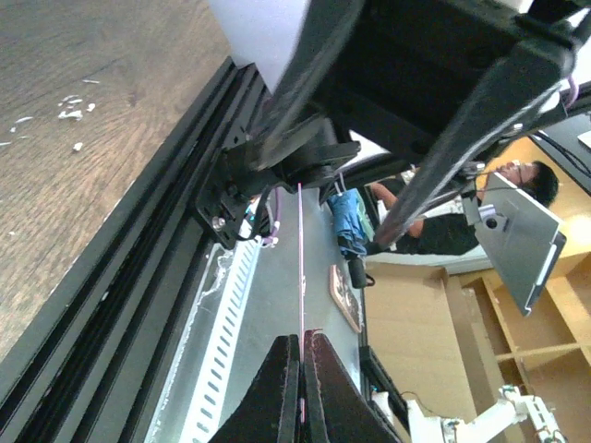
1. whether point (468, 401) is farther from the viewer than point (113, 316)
Yes.
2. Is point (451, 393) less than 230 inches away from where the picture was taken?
Yes.
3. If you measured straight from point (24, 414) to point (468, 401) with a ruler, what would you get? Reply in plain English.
About 121.0 inches apart.
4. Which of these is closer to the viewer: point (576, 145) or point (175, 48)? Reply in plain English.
Point (175, 48) is closest.
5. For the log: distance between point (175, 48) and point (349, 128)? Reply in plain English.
~13.2 inches
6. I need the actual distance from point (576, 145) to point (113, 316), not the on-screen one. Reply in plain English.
It's about 30.7 inches.
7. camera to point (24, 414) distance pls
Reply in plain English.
Depth: 7.2 inches.
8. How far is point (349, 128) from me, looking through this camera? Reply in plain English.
Maybe 7.0 inches.
